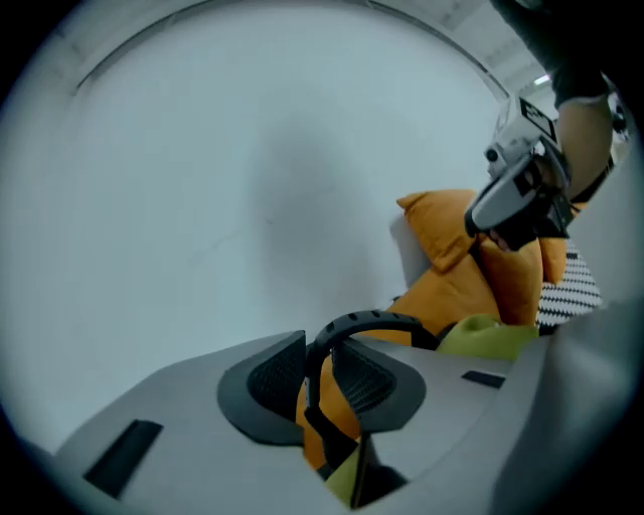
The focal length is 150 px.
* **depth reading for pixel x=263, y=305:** 28.8 cm
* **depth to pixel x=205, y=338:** 25.6 cm
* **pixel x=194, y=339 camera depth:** 24.9 cm
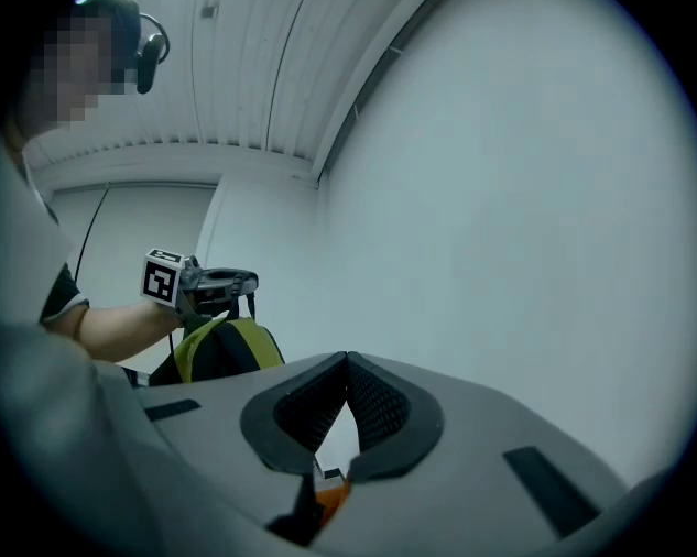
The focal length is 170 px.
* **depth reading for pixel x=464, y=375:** 29.4 cm
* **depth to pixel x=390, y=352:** 51.8 cm
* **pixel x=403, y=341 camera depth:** 47.5 cm
